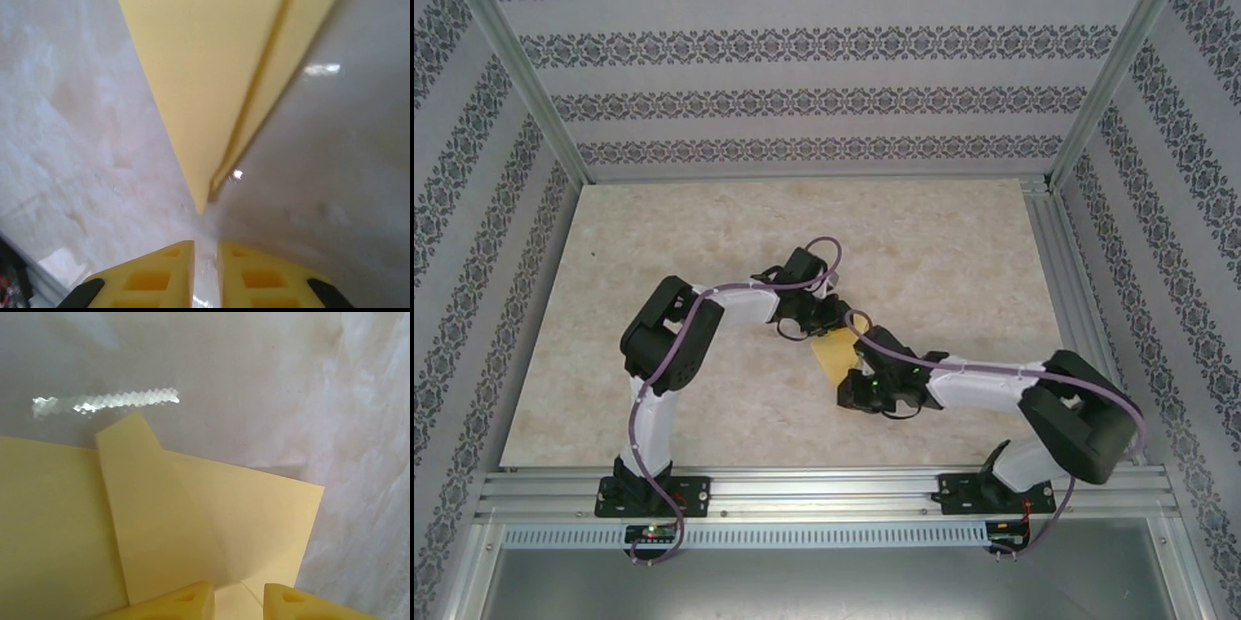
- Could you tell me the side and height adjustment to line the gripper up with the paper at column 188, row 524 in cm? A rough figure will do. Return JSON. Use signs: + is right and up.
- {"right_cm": -1, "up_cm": 3}
